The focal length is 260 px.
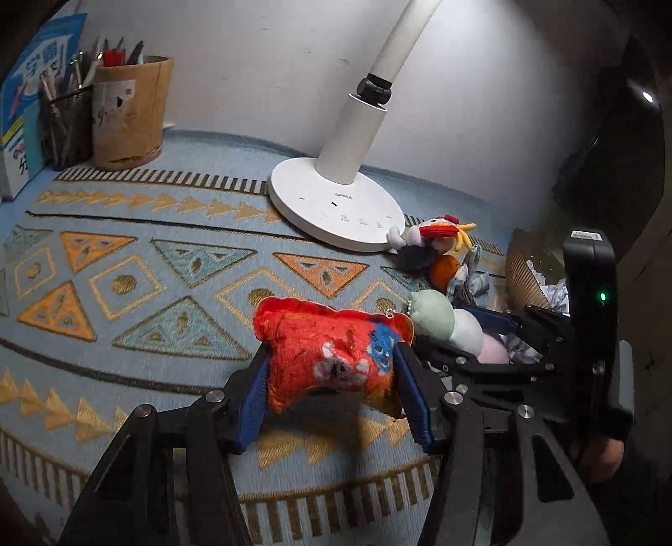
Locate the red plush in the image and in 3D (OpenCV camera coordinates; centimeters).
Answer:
(336, 357), at (0.1, 2.9, 9.5)

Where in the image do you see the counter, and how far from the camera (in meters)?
(147, 294), 0.137 meters

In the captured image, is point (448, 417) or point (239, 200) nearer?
point (448, 417)

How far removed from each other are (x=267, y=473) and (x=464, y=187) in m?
0.492

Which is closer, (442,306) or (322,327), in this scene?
(322,327)

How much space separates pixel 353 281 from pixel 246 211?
0.381 feet

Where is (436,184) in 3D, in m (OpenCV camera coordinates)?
(0.177, -0.164, 0.396)

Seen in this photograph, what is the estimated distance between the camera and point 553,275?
0.334 meters

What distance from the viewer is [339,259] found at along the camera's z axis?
22.5 centimetres

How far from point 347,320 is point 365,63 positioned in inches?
12.25

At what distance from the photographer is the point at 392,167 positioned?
0.362 meters

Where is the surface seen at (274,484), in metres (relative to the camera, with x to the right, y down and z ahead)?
(-0.030, 0.104, 0.099)

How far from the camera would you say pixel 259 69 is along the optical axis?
222mm

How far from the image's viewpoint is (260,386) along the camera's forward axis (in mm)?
88

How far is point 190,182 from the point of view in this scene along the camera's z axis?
21.9cm

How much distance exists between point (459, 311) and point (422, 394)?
0.146m

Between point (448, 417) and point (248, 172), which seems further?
point (248, 172)

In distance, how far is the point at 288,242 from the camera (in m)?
0.216

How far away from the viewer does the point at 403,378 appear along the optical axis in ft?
0.302
